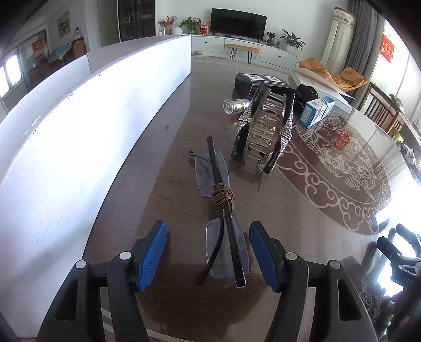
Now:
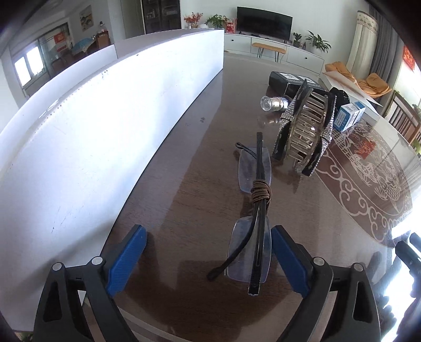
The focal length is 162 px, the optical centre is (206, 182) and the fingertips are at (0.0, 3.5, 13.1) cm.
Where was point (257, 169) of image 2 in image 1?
[214, 174]
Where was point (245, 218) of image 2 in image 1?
[215, 220]
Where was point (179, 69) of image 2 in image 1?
[143, 81]
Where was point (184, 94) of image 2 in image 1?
[149, 104]
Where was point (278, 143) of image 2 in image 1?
[237, 145]
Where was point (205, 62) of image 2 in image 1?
[169, 71]
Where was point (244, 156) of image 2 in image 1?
[199, 162]
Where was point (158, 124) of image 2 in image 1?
[124, 136]
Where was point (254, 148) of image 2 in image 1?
[207, 153]
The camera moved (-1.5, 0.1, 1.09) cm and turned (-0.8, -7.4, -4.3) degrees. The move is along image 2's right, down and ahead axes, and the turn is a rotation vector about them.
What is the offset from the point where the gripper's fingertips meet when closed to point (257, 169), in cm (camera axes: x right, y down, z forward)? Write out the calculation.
Match in image 1: (214, 174)
Lens distortion: too large to triangulate
Estimated depth ≈ 13.6 cm
Right of the camera ≈ 4.5 cm
Down from the camera ≈ -1.1 cm
From the fingertips = (right, down, depth) − fingertips = (4.5, -1.1, 13.6) − (0.0, 3.5, 13.1) = (4.5, -4.6, 0.5) cm
Would the fingertips close on that exact spot? no
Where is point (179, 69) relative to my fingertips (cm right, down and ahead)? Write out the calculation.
Match in image 1: (143, 81)
Lens distortion: too large to triangulate
Estimated depth ≈ 14.6 cm
Right of the camera ≈ -2.9 cm
Down from the camera ≈ -12.5 cm
From the fingertips = (right, down, depth) − fingertips = (-2.9, -12.5, 14.6) − (0.0, 3.5, 13.1) = (-2.9, -16.0, 1.5) cm
Would the fingertips close on that exact spot? no
